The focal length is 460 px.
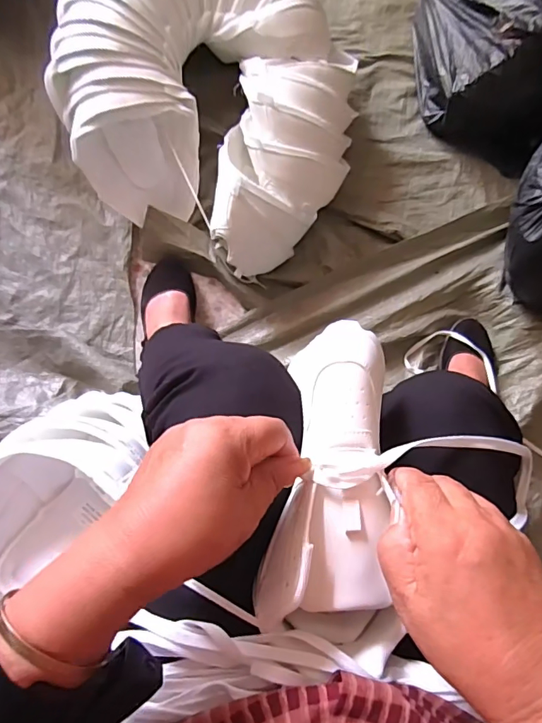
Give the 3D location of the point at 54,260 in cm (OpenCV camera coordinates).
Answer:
(-37.8, -17.0, 86.3)

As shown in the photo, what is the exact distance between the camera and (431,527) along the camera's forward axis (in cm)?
24.2

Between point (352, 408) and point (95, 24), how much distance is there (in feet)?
2.443

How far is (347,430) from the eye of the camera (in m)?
0.306

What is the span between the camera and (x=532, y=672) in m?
0.201

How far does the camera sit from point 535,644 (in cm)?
20.8

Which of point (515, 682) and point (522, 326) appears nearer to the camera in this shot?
point (515, 682)

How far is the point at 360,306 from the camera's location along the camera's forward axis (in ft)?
2.770

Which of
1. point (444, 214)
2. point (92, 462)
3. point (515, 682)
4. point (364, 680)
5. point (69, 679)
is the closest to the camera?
point (515, 682)

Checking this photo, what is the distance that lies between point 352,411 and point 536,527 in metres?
0.673

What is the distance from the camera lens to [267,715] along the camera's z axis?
0.249 meters

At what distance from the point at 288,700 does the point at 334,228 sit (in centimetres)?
76.6

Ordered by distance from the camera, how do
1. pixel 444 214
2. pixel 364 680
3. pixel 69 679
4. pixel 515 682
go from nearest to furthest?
pixel 515 682
pixel 69 679
pixel 364 680
pixel 444 214

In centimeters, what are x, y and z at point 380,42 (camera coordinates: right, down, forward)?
(21.2, -60.0, 94.6)

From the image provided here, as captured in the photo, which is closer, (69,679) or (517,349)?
(69,679)

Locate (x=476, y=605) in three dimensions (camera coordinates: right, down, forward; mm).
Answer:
(103, 123, 215)

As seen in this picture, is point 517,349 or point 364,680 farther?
point 517,349

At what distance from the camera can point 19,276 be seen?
0.855 meters

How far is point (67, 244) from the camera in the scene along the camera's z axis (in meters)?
0.868

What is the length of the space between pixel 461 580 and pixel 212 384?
0.693 feet

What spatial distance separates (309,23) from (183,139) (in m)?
0.270

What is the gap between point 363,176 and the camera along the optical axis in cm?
87.1

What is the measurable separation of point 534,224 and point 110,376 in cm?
67.6
